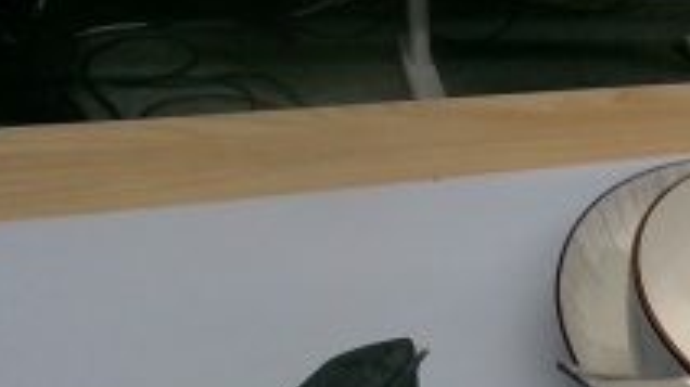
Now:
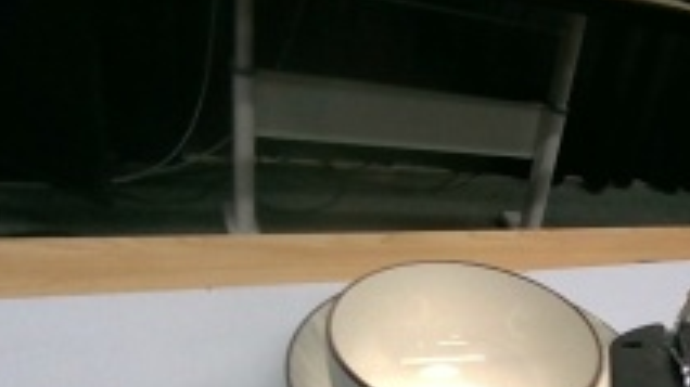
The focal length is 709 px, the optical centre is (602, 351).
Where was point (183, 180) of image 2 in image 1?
[357, 11]
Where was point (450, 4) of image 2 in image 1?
out of view
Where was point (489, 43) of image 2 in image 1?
out of view
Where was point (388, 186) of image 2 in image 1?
[561, 10]
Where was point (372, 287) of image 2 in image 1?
[684, 202]
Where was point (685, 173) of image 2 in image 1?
out of view
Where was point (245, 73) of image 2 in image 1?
out of view
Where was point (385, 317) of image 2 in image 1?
out of view
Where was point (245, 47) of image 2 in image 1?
out of view
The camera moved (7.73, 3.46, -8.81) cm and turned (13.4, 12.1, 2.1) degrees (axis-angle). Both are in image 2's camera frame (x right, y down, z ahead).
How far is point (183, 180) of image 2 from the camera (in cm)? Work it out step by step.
In image 1: (357, 11)
Lens distortion: small
With the camera's turn undone = (357, 11) rotated by (-13.4, -12.1, -2.1) degrees = (192, 187)
Parallax in x = 192 - 183 = 9 px, too small to triangulate
Depth by eye ~ 175.3 cm
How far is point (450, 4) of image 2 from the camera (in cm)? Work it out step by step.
In image 1: out of view, so can't triangulate
Depth by eye ~ 168.7 cm
